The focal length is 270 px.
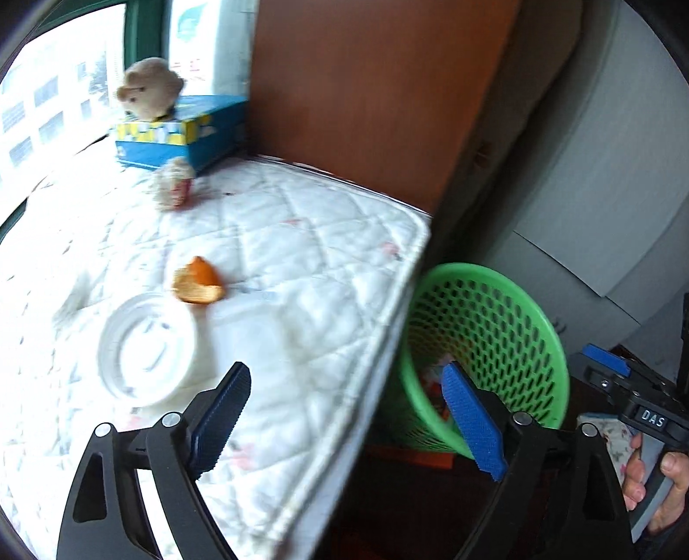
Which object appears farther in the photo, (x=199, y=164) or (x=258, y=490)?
(x=199, y=164)

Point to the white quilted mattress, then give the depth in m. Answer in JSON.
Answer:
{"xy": [328, 240], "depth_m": 0.272}

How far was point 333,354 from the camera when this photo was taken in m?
0.20

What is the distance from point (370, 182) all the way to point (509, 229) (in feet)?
1.27

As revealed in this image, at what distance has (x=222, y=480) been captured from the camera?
126 mm

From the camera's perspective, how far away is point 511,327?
0.37m

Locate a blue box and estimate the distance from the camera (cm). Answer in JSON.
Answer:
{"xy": [184, 131], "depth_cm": 24.7}

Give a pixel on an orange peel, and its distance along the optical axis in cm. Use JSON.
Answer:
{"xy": [198, 281], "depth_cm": 19.5}

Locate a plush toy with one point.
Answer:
(149, 85)

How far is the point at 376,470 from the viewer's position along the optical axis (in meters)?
0.49

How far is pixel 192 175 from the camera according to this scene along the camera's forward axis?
262 millimetres

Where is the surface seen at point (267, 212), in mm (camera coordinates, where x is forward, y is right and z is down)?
(287, -86, -76)

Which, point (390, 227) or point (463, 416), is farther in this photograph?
point (390, 227)

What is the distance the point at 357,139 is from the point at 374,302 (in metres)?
0.21

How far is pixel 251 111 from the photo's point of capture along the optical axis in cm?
31.8

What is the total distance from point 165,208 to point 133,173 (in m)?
0.17

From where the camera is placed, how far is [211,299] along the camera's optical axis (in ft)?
0.65

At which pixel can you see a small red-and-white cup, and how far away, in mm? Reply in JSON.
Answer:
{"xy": [177, 190], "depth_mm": 252}

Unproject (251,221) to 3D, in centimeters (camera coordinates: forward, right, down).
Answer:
(27.5, -10.1, -6.4)

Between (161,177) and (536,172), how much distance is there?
0.66 m

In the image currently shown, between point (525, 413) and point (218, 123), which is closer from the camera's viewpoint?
point (525, 413)

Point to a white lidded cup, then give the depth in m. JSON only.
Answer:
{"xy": [149, 349], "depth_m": 0.170}

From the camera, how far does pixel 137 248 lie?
0.748 ft
